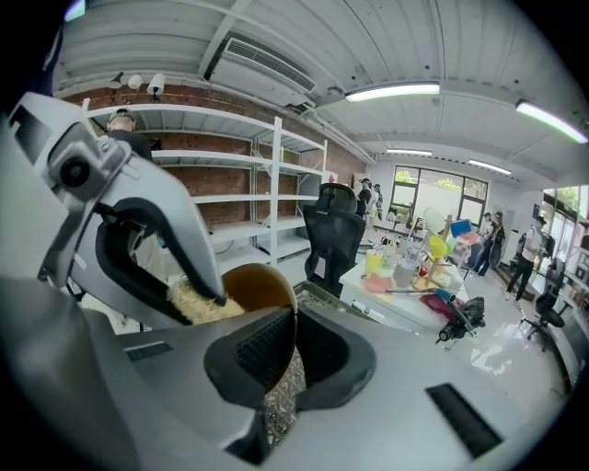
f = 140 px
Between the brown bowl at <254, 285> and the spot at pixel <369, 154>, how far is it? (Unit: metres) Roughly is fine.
Straight line: 5.84 metres.
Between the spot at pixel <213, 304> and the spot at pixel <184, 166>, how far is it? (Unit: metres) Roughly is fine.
Straight line: 1.96 metres.
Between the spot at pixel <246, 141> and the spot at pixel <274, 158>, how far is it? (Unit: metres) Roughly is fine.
Straight line: 0.69 metres.
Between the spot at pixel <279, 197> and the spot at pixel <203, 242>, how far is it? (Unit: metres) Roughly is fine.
Straight line: 1.73 metres.
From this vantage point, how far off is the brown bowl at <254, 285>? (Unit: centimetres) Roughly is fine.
Roughly 14 centimetres.
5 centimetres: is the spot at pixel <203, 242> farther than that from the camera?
Yes
